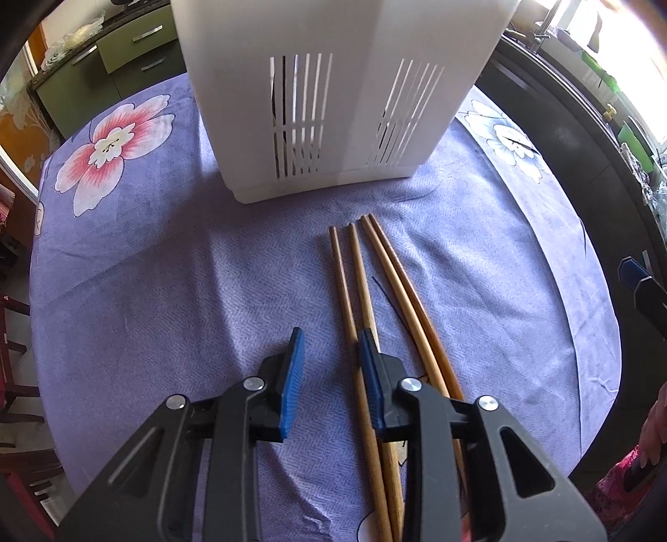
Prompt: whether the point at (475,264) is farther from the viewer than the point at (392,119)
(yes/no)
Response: Yes

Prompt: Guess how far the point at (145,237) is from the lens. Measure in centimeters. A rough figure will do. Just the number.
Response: 14

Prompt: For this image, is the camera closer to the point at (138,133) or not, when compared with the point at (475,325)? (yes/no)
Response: No

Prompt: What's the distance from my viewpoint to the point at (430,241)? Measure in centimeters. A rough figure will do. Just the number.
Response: 16

